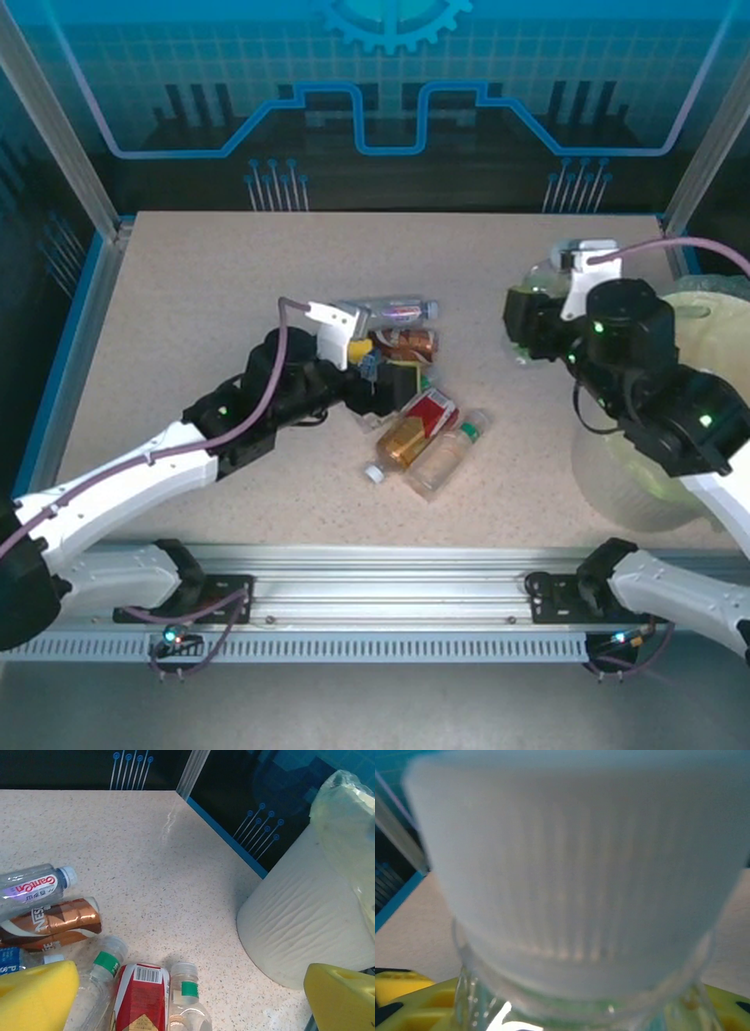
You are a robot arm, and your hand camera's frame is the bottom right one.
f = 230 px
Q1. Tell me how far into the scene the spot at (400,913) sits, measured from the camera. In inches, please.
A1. 28.7

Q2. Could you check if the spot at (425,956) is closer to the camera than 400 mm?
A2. nope

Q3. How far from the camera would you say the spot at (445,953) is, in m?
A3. 0.588

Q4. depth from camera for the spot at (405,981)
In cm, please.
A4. 25.7

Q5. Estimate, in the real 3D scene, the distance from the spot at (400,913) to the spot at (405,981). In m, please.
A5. 0.585

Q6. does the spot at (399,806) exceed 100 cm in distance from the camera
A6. nope

